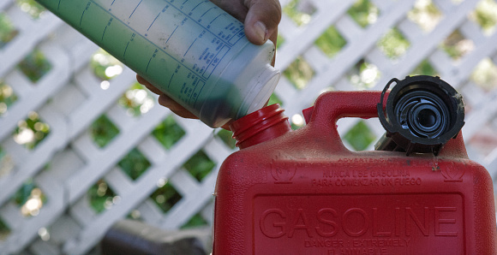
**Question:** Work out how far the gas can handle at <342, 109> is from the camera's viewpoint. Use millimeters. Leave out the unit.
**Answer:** 622

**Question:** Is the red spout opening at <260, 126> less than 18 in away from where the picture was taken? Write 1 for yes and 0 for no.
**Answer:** 0

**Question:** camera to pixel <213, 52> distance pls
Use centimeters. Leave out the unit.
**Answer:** 60

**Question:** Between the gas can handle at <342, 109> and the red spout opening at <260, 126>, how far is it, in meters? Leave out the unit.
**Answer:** 0.07

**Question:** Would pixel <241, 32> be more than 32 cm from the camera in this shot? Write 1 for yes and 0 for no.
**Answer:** 1

